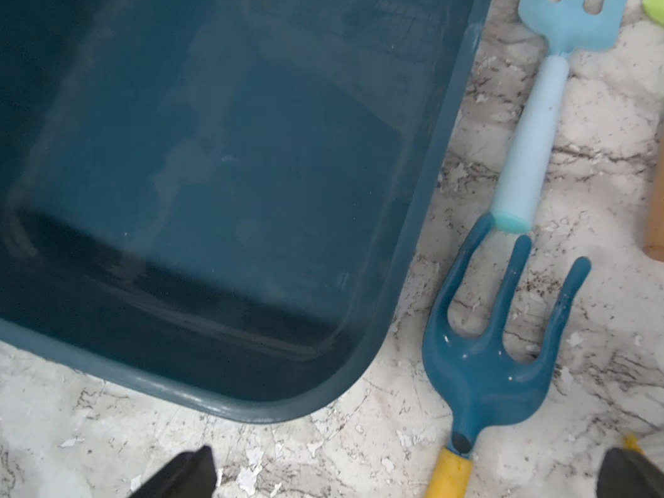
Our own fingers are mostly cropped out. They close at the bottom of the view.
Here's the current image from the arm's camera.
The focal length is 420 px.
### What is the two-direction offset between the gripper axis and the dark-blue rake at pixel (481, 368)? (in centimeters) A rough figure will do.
4 centimeters right / 7 centimeters down.

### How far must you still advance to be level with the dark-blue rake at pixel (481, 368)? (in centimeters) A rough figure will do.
Roughly 11 centimeters.

